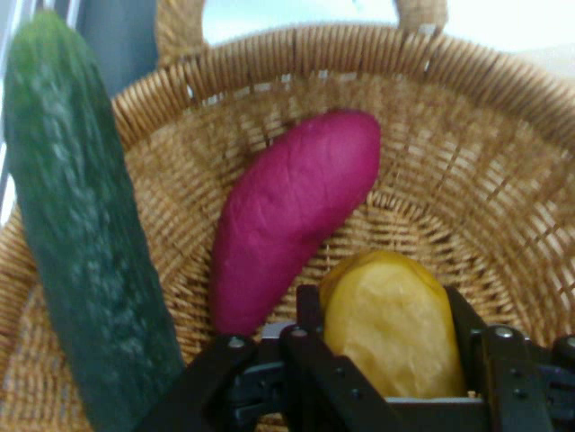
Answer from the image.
Tell me the width of the matte magenta sweet potato at column 292, row 217 in the real world.

45 millimetres

What's the as-the-crow-flies distance from the matte magenta sweet potato at column 292, row 217 to the waxy yellow potato at column 391, row 325?

81 millimetres

What's the physical length of the matte magenta sweet potato at column 292, row 217?

106 millimetres

Now determine: the matte magenta sweet potato at column 292, row 217 or the waxy yellow potato at column 391, row 325, which is farther from the camera?

the matte magenta sweet potato

